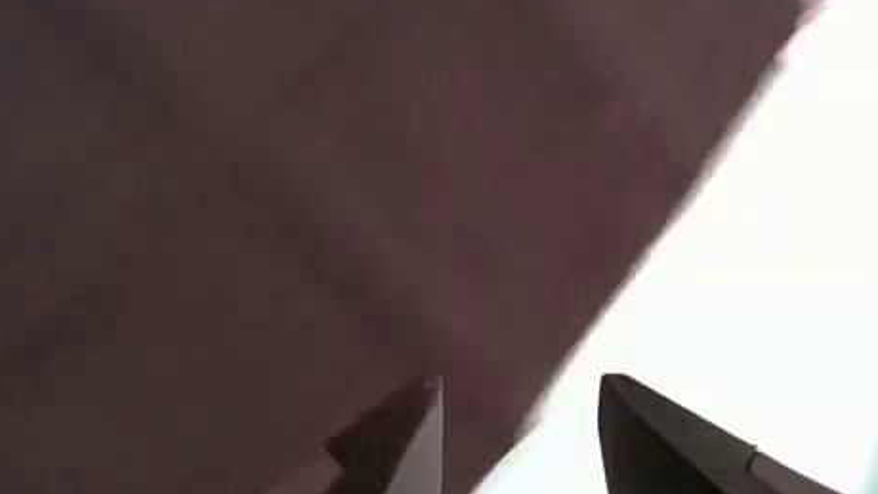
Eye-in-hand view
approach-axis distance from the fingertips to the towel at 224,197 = 6.1 cm
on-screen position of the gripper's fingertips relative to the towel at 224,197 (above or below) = below
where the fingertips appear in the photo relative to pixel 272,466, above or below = above
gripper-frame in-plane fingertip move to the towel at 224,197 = left: 7.2 cm and up: 2.3 cm
